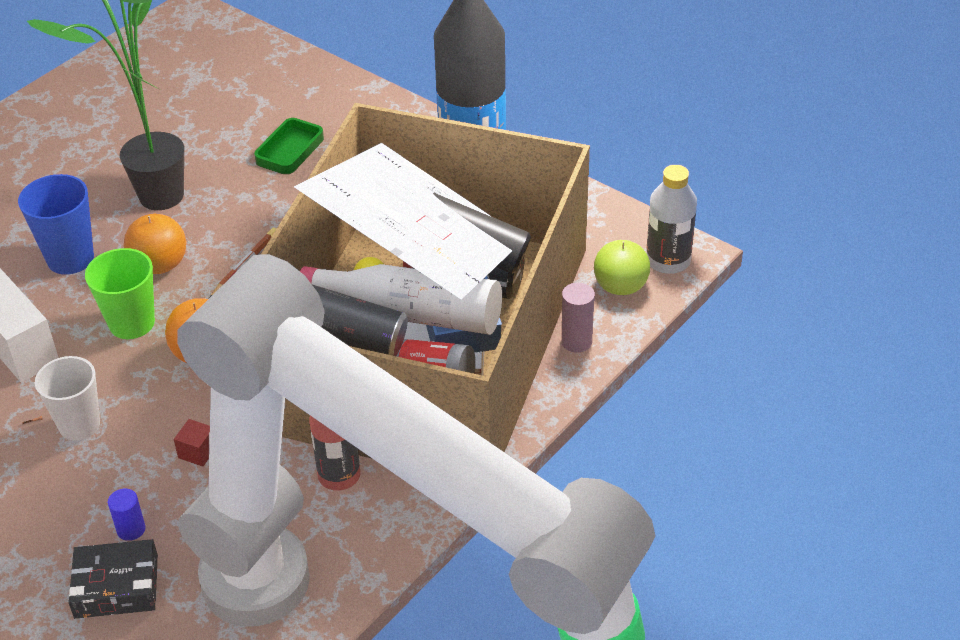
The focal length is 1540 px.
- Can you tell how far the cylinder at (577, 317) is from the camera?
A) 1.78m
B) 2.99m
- A) 1.78m
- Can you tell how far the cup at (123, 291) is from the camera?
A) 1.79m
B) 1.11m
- A) 1.79m
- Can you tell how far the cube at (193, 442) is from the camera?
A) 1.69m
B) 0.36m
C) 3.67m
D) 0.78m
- A) 1.69m
